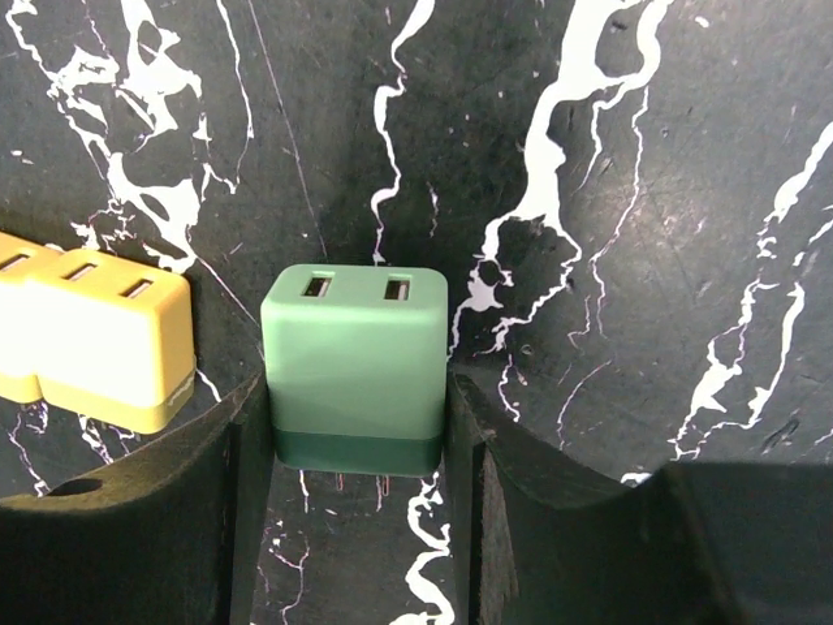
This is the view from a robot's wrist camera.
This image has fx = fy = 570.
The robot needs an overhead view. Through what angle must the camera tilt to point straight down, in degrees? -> 33°
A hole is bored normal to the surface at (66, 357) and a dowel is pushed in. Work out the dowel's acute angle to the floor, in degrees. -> 86°
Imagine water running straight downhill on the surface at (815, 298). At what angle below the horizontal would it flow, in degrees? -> 0°
